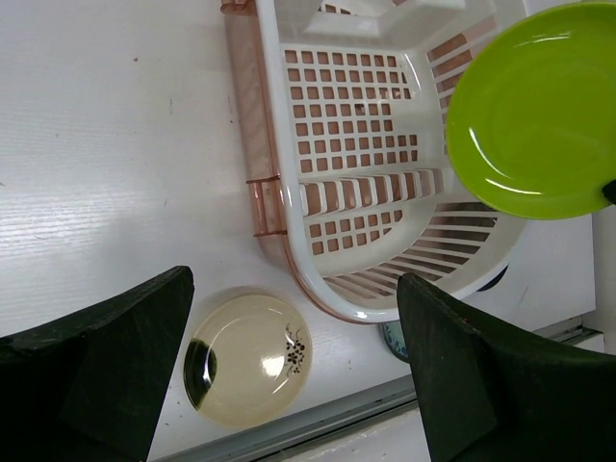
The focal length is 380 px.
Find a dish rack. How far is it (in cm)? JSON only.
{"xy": [345, 82], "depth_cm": 48.6}
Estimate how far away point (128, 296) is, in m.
0.108
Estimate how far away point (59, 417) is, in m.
0.072
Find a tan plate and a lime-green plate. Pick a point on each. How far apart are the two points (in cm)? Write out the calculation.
Tan plate: at (248, 355), depth: about 43.9 cm
Lime-green plate: at (531, 117), depth: about 28.9 cm
Difference across the image: about 33.4 cm
Depth difference = 43.9 - 28.9 = 15.0 cm
Total distance = sqrt(difference across the image^2 + depth difference^2) = sqrt(33.4^2 + 15.0^2) = 36.6 cm
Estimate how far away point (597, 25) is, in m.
0.247
